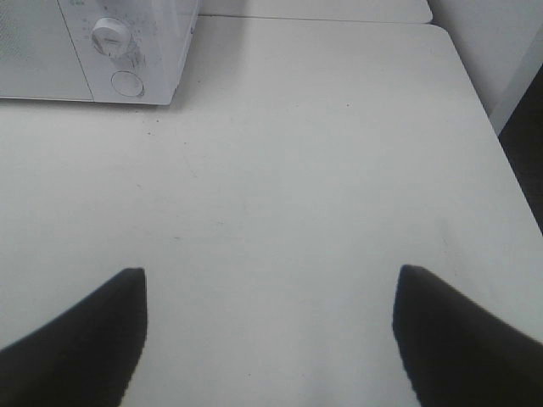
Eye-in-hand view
How far must I translate sideways so my jaws align with the microwave at x=94, y=51, in inches?
Answer:
7.2 to the left
Along the approach axis only, how far from the fingertips to the microwave at x=94, y=51, in inches? Digits only.
Answer:
15.2
